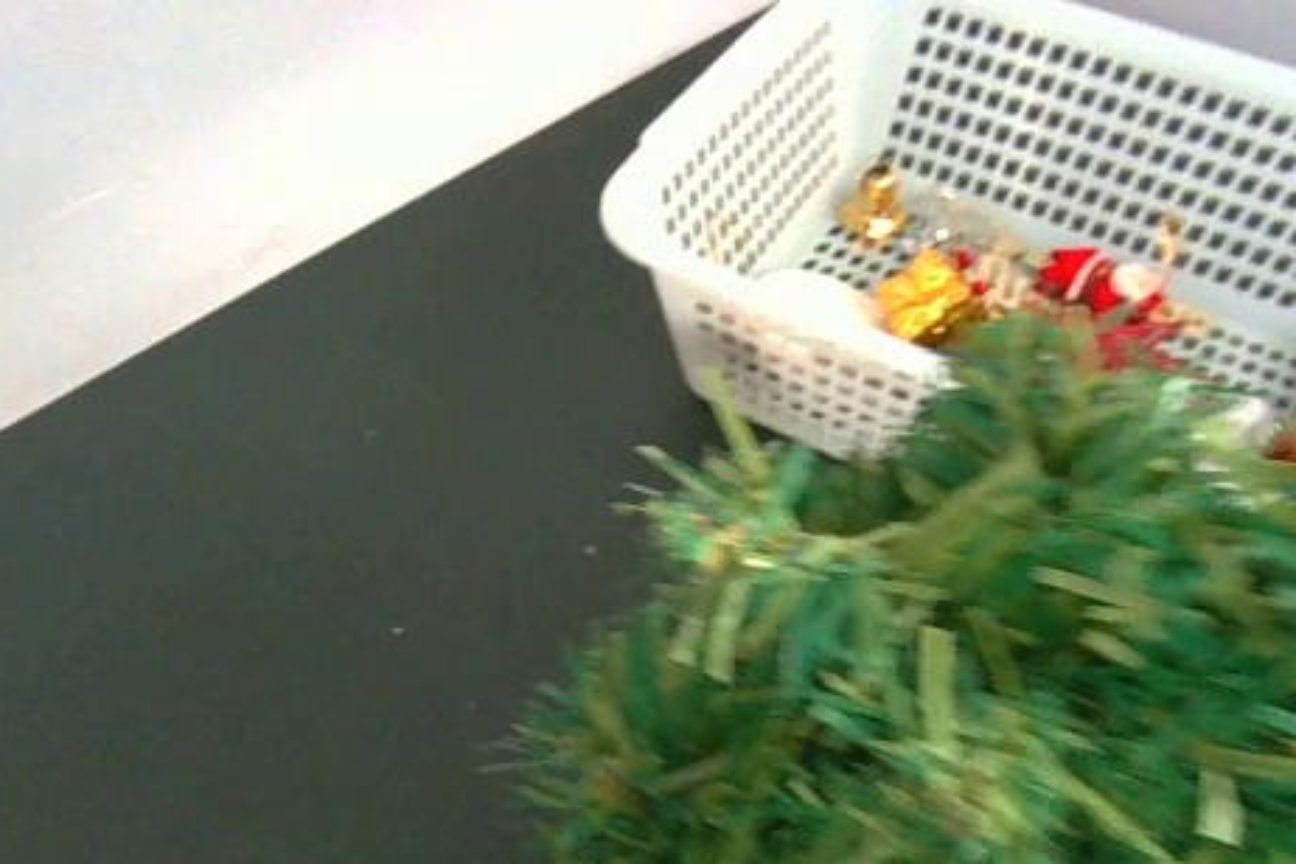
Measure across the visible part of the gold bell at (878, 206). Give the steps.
Actual size ≈ 3.3 cm
Opposite edges: (856, 233), (899, 181)
Apparent size = √((899 - 856)² + (233 - 181)²) = 67 px
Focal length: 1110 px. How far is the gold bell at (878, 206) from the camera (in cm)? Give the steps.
Depth = focal length · actual size / apparent size = 1110 · 3.3 / 67 = 54.7 cm
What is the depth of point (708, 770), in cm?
13.7
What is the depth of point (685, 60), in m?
0.666
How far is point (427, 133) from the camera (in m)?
0.568
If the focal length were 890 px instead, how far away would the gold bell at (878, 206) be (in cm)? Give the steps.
Depth = focal length · actual size / apparent size = 890 · 3.3 / 67 = 43.8 cm
